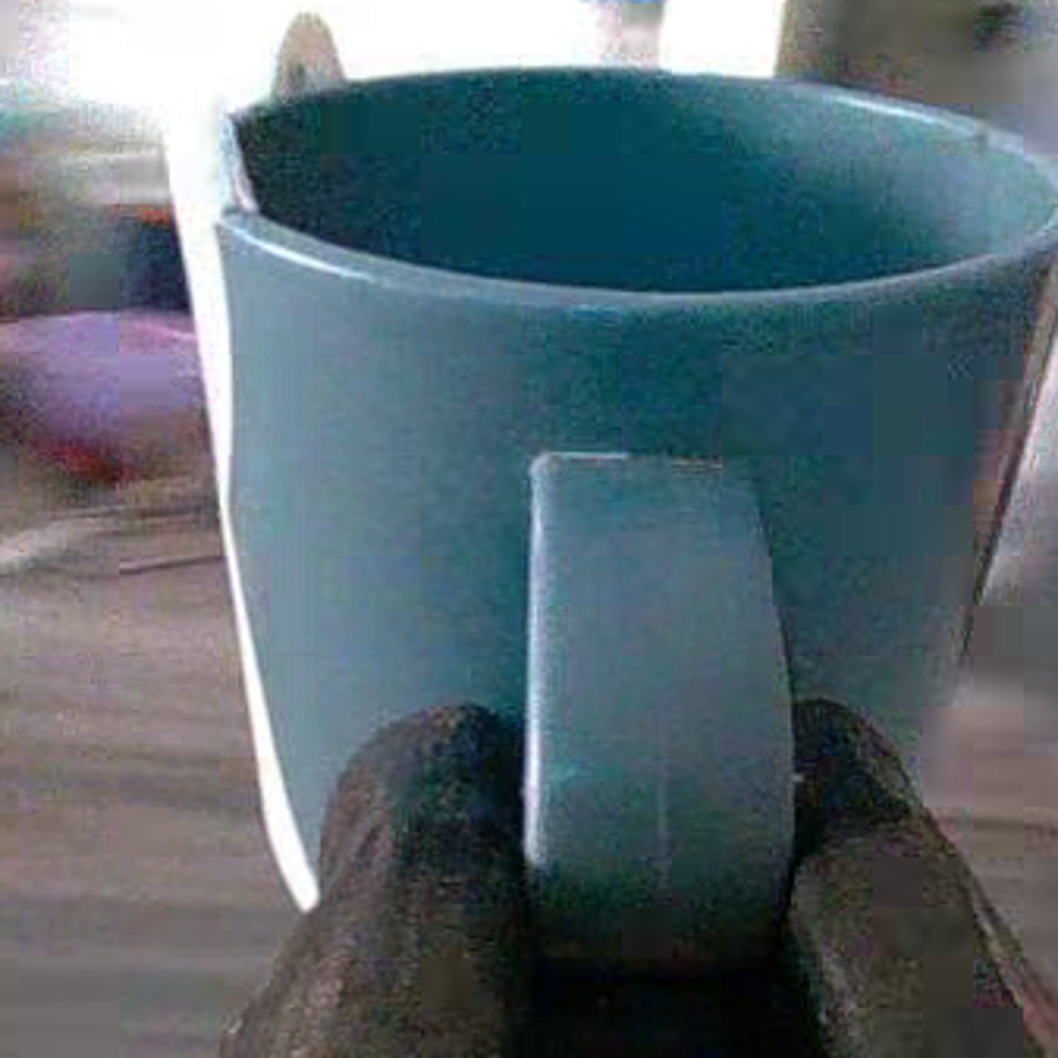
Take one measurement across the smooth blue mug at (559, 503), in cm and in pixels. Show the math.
Physical size ≈ 6.6 cm
Endpoints: (229, 452), (980, 569)
Apparent size = √((980 - 229)² + (569 - 452)²) = 760 px
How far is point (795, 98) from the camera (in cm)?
14.2
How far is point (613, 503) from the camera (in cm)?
8.1
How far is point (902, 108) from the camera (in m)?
0.135
